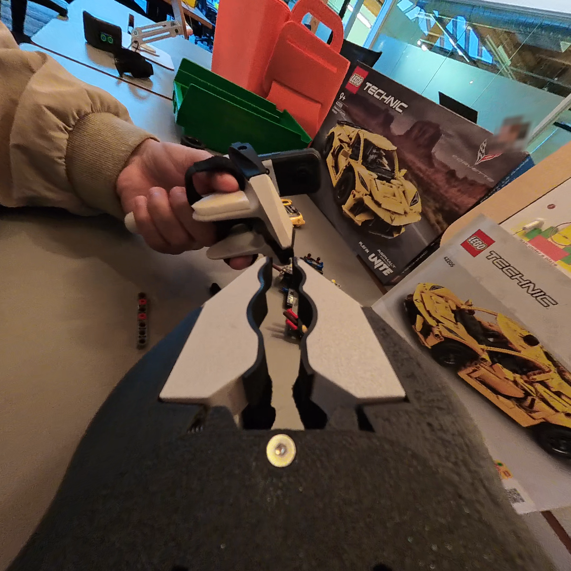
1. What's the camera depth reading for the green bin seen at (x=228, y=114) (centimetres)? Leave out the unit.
48.1
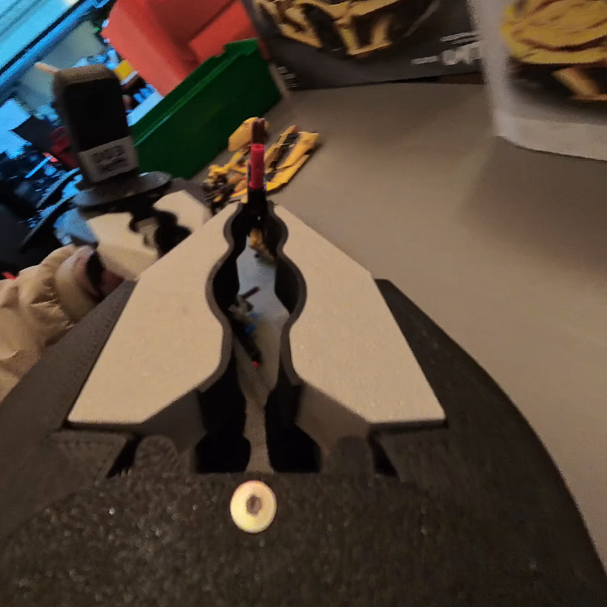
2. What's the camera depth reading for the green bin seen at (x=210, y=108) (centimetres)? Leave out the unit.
55.2
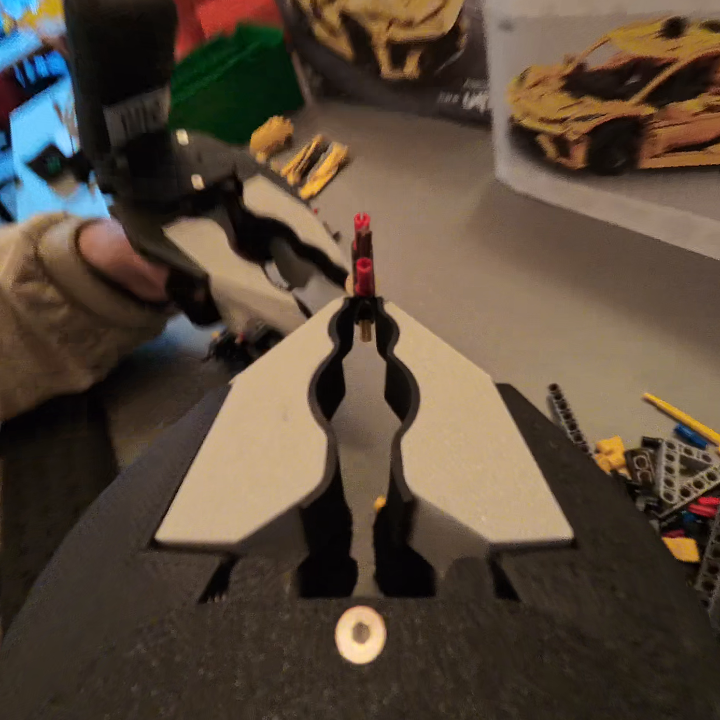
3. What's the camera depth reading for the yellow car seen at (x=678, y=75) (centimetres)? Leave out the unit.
23.1
